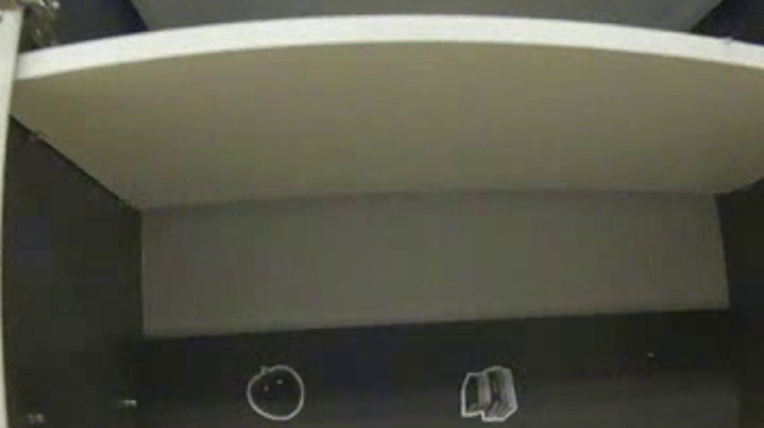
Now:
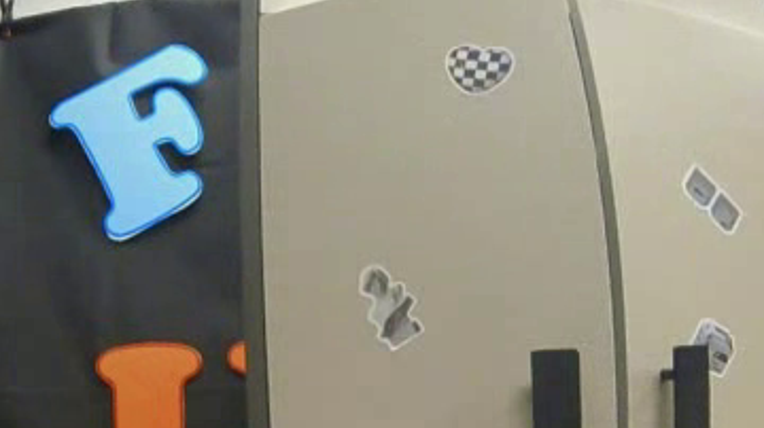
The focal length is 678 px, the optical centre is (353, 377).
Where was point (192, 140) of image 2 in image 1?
hidden
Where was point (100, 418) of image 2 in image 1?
out of view
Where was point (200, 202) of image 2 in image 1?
hidden
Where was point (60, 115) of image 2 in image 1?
out of view
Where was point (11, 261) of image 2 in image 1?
out of view
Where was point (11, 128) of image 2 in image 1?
out of view
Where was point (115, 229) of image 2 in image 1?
out of view
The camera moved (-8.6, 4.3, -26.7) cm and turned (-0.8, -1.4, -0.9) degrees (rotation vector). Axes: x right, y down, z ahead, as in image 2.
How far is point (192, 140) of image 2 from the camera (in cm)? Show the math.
Same point in image 1: hidden, so can't triangulate
Depth ≈ 99.1 cm
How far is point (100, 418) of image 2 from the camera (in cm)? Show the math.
Same point in image 1: out of view, so can't triangulate
Depth ≈ 96.8 cm
